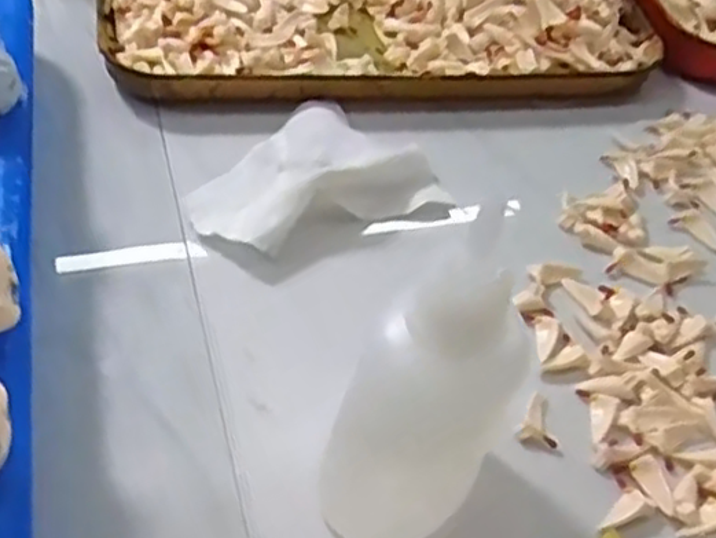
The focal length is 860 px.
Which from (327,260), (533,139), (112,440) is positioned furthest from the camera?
(533,139)

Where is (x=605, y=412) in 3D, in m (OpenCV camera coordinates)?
(0.063, 0.037, 0.224)

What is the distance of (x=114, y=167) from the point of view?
0.861ft

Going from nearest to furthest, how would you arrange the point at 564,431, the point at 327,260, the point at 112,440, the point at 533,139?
the point at 112,440, the point at 564,431, the point at 327,260, the point at 533,139

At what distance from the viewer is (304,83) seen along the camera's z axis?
285 millimetres

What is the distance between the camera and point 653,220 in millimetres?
279

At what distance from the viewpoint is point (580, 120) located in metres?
0.305

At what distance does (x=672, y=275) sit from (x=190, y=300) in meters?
0.141

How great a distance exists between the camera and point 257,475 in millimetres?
203

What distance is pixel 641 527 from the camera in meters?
0.208

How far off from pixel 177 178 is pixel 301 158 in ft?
0.128

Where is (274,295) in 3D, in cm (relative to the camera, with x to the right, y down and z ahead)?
(-2.3, 0.7, 23.9)

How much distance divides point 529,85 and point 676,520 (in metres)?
0.157

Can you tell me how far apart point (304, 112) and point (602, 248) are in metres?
0.104

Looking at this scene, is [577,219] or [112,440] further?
[577,219]

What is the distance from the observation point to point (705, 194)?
28.7 cm

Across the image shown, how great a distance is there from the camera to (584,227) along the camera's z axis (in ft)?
0.881

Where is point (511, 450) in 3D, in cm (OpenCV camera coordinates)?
(3.8, 4.5, 21.7)

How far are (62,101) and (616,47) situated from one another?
195 mm

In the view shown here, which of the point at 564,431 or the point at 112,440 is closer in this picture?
the point at 112,440

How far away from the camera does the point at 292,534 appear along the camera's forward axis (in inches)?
7.68

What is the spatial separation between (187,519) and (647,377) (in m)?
0.124
